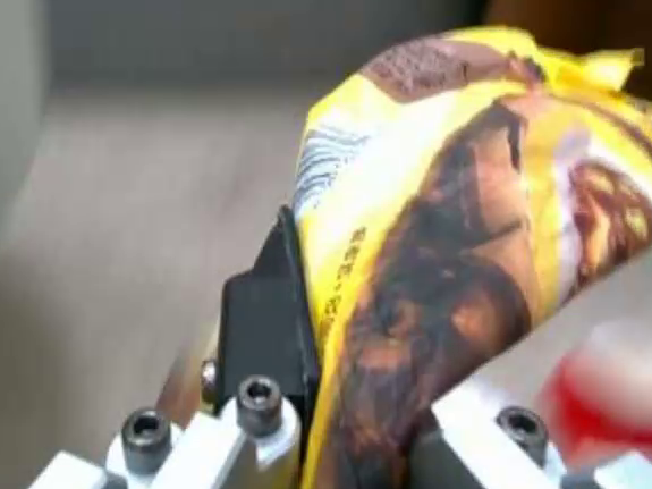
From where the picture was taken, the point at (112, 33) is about 66.5 centimetres away.
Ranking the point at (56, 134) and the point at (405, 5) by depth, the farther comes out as the point at (405, 5).
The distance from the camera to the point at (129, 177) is 51.4 centimetres.
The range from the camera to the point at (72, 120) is 57.3 centimetres.
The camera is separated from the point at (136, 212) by 47.5 centimetres.
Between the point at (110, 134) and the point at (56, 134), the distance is 5.6 centimetres.
